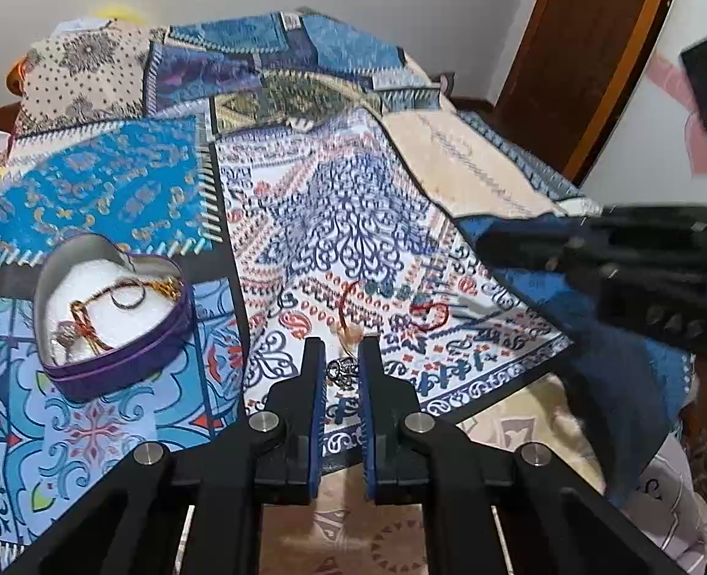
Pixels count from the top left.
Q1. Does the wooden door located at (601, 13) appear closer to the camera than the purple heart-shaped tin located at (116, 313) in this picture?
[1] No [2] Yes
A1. 1

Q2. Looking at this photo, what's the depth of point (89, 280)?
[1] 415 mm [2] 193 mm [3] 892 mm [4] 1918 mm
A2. 2

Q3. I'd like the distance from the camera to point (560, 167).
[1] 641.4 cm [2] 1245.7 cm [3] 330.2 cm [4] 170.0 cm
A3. 4

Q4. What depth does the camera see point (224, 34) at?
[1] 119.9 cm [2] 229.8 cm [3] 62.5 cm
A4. 3

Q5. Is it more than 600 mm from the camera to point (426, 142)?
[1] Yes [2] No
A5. 2

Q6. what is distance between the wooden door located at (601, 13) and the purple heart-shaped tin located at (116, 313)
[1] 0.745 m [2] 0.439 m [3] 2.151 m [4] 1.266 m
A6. 3

